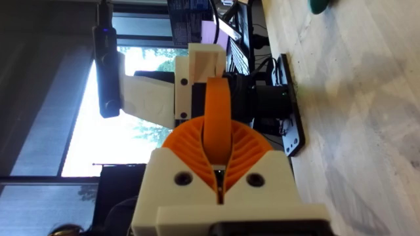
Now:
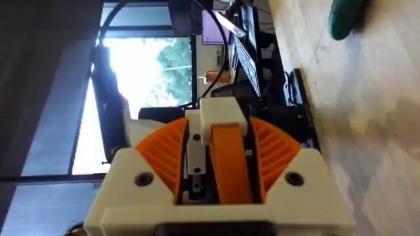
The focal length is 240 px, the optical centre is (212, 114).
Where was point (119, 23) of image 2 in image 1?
[121, 32]
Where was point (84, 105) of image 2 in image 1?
[80, 108]
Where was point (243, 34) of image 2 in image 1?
[239, 37]
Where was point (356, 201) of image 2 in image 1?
[330, 159]
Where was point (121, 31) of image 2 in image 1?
[124, 39]
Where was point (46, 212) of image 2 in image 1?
[31, 214]
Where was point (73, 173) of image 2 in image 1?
[63, 175]
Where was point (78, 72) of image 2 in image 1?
[77, 75]
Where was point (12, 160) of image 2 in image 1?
[2, 159]
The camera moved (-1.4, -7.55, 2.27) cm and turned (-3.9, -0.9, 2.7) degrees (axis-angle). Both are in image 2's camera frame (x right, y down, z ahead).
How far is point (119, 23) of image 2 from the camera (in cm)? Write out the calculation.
Same point in image 1: (121, 32)
Lens distortion: small
Corrected for the turn = (121, 32) rotated by (3.9, 0.9, -2.7) degrees = (119, 18)
Parallax in y = 18 − 23 = -5 px, too small to triangulate
Depth by eye ≈ 303.3 cm
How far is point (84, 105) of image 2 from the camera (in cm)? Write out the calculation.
Same point in image 1: (80, 108)
Lens distortion: small
Corrected for the turn = (80, 108) rotated by (3.9, 0.9, -2.7) degrees = (84, 98)
Parallax in y = 98 − 105 = -7 px, too small to triangulate
Depth by eye ≈ 245.0 cm
